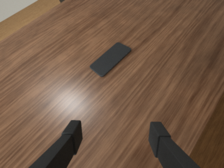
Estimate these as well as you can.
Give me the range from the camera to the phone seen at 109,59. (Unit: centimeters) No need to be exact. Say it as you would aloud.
thirty-five centimetres
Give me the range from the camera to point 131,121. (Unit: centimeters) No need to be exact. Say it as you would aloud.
twenty-five centimetres
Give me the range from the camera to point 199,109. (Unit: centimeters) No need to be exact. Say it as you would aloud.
twenty-three centimetres
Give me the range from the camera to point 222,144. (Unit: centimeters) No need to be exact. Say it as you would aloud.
forty-four centimetres
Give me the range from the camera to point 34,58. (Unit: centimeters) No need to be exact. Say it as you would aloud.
forty-six centimetres
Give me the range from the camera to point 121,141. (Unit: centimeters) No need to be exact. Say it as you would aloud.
twenty-three centimetres
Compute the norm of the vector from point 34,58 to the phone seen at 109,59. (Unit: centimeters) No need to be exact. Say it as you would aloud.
thirty-seven centimetres
